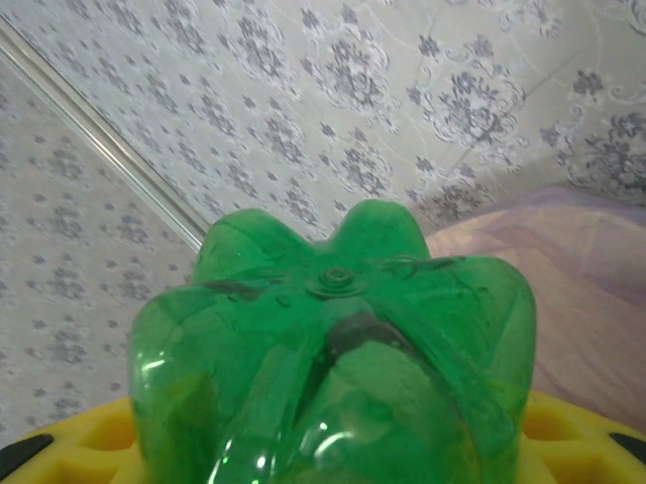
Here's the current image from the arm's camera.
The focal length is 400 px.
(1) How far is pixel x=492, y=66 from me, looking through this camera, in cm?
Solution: approx. 21.9 centimeters
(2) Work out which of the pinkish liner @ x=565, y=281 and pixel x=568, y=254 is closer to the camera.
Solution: pixel x=568, y=254
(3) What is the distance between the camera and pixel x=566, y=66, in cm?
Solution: approx. 19.8 centimeters
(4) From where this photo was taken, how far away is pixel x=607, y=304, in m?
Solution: approx. 0.203 meters
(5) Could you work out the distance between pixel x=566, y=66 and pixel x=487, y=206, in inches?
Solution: approx. 4.3 inches
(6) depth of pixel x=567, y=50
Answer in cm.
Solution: approx. 19.3 centimeters
